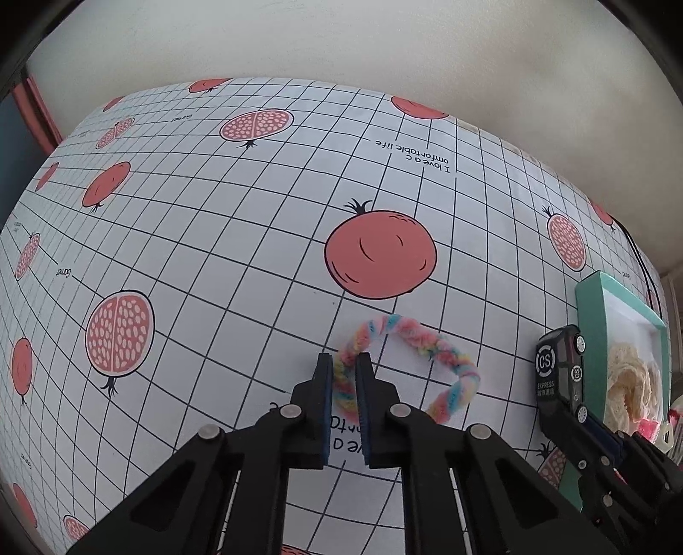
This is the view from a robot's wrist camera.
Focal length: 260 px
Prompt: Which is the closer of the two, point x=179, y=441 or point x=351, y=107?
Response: Point x=179, y=441 is in front.

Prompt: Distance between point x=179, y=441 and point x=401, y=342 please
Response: Around 136 mm.

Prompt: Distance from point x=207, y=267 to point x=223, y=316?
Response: About 35 mm apart.

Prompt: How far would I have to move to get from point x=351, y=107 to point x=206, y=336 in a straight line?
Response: Straight line: 250 mm.

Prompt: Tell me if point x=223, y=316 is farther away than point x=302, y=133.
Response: no

